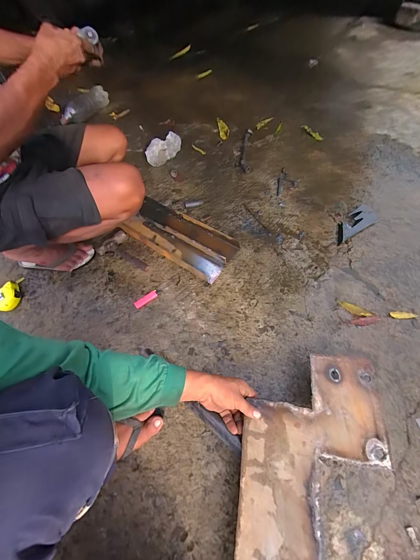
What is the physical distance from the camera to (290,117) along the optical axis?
1.289 m

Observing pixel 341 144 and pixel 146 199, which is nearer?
pixel 146 199

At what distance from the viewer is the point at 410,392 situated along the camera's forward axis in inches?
22.43

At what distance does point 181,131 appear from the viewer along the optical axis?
1.248 meters

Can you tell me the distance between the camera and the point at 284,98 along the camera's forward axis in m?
1.309

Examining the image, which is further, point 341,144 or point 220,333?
point 341,144

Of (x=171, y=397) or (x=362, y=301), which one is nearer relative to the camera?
(x=171, y=397)

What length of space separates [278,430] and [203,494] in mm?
195

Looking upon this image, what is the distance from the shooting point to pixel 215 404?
491 millimetres

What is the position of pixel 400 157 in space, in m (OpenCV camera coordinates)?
(0.792, -0.509, 1.046)

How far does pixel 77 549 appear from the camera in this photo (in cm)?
48.6

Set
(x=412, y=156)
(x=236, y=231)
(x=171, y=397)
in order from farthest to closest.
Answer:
(x=412, y=156) > (x=236, y=231) > (x=171, y=397)

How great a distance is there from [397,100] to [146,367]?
182.2 centimetres

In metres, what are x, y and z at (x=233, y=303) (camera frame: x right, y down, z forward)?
(0.067, 0.066, 0.706)

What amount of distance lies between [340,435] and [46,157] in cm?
104.2

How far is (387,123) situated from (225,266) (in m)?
1.172

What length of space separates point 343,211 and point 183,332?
27.08 inches

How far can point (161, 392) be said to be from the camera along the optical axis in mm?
442

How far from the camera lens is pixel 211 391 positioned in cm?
47.8

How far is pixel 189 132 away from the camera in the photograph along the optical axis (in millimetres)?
1251

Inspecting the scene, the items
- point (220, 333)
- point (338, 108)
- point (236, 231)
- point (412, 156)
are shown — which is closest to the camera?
point (220, 333)

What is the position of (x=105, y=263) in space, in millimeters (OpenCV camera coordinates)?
(-343, -54, 827)

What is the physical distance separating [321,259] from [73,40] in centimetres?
81.1
